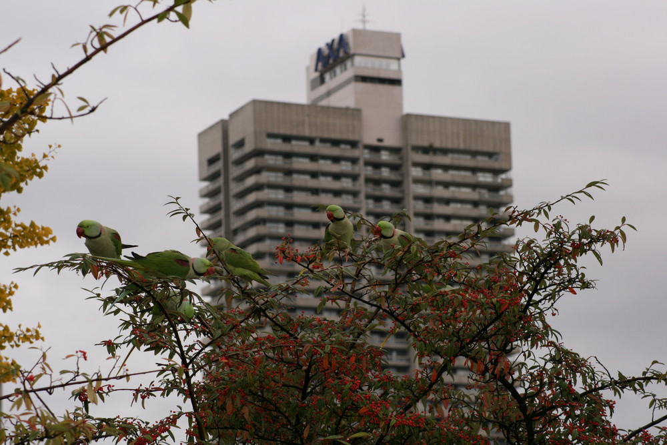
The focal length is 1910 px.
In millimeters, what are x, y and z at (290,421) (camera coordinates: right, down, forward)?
(-297, 1375, 13187)

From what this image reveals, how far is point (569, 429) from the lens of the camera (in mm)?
13477

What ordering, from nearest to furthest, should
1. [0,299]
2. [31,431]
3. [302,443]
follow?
[31,431] → [302,443] → [0,299]

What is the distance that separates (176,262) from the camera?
13.2 metres

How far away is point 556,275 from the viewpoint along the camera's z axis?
46.4ft

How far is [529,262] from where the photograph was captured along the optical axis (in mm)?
14062

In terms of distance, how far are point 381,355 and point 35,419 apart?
4.65 metres

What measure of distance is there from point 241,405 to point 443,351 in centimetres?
162

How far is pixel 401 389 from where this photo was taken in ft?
43.6

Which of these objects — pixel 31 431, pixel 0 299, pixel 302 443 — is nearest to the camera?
pixel 31 431

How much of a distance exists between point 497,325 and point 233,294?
76.1 inches

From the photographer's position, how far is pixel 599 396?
14219mm

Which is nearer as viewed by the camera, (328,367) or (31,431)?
(31,431)

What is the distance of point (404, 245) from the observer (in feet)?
45.1

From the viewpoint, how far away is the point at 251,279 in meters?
14.0

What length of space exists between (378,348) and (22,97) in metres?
5.93

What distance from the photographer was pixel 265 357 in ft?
44.0

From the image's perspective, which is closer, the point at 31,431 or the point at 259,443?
the point at 31,431

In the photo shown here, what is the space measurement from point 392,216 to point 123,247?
7.20 ft

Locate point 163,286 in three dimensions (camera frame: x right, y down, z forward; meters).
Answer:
(-1.12, 0.42, 12.53)

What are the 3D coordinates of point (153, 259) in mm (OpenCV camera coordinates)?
(-1241, 258, 13211)

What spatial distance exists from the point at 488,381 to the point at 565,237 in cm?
118

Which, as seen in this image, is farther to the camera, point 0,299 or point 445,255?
point 0,299
